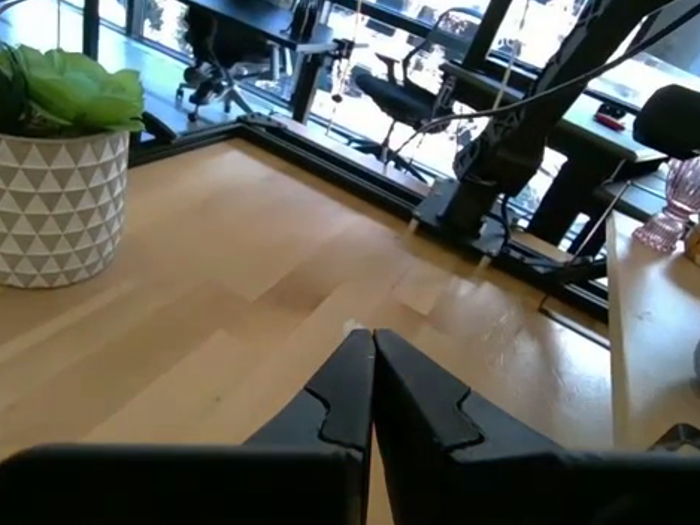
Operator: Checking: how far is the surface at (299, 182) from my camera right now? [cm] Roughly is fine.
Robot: approx. 68 cm
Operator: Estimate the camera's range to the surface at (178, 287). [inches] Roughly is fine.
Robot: approx. 17 in
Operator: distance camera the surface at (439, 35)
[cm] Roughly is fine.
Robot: approx. 315 cm
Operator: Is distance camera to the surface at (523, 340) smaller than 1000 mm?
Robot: yes
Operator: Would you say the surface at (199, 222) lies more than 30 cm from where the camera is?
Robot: yes
